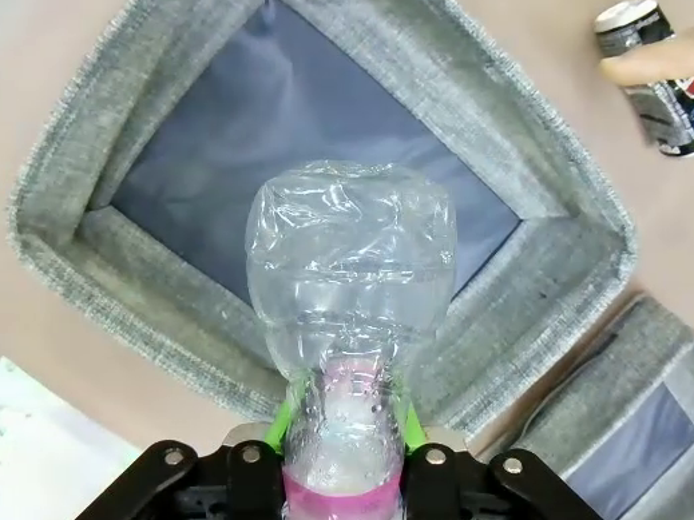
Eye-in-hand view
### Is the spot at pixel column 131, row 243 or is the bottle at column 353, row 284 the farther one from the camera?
The spot at pixel column 131, row 243.

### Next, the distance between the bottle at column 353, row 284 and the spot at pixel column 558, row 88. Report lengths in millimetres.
326mm.

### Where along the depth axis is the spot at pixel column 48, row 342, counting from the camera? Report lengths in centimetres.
29.3cm.

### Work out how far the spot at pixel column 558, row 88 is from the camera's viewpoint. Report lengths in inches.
14.0in.

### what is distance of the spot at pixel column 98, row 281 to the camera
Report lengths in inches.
9.8in.

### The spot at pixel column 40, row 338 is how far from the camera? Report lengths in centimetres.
29.1cm.

